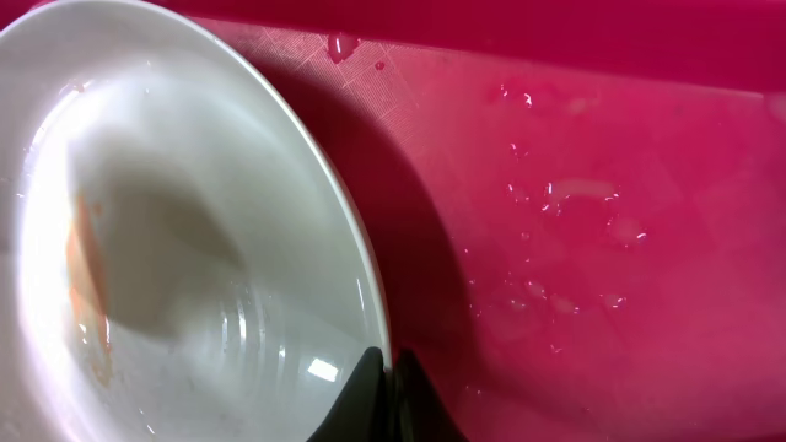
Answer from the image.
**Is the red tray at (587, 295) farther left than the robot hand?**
No.

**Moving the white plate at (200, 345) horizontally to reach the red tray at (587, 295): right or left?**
Right.

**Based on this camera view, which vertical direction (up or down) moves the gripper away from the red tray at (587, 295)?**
Down.

